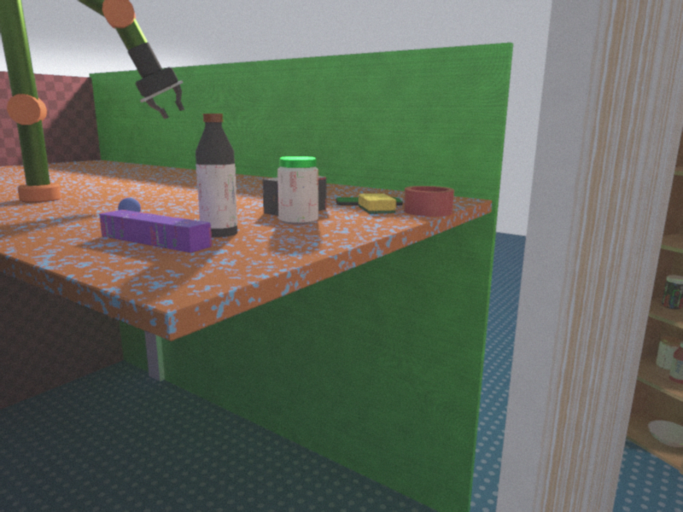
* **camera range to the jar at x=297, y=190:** 35.1 in
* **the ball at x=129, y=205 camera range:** 36.5 in
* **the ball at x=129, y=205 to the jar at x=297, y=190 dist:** 12.3 in
